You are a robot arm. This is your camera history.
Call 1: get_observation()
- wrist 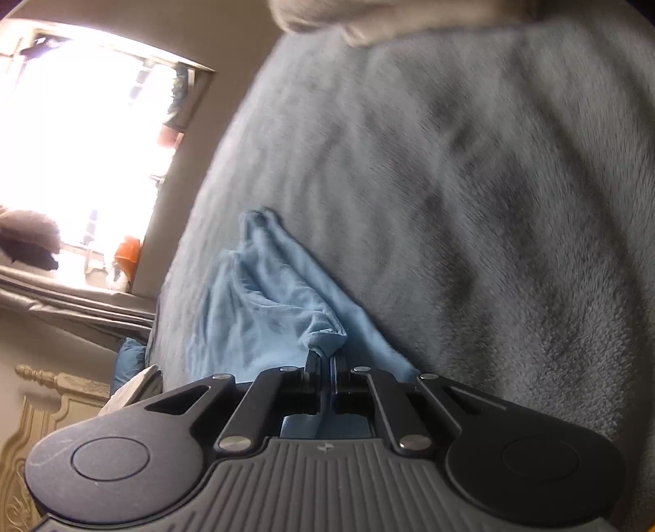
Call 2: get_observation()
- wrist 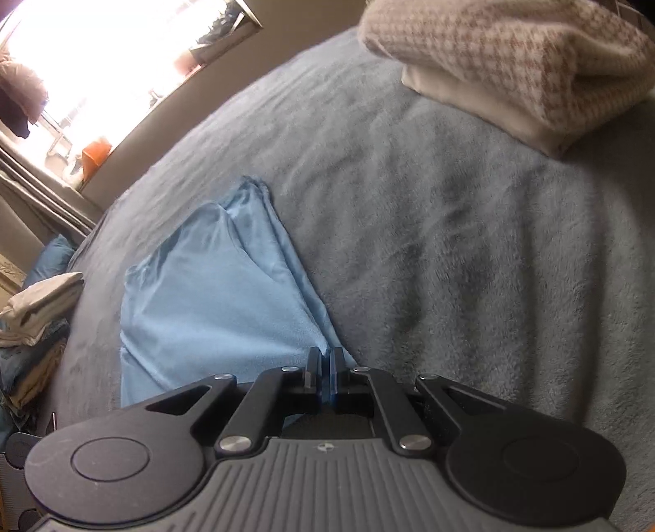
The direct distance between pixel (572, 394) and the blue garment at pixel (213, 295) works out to 28 cm.
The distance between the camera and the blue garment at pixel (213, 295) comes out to 27 cm.
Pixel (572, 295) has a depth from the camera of 13 cm.
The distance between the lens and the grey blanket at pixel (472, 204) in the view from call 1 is 14 cm.
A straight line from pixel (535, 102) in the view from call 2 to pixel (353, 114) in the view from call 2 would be 25 cm long.
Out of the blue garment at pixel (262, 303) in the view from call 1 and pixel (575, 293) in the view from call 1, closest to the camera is pixel (575, 293) in the view from call 1.
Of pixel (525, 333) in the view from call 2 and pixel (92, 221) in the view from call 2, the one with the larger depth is pixel (92, 221) in the view from call 2.
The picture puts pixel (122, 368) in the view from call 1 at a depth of 104 cm.
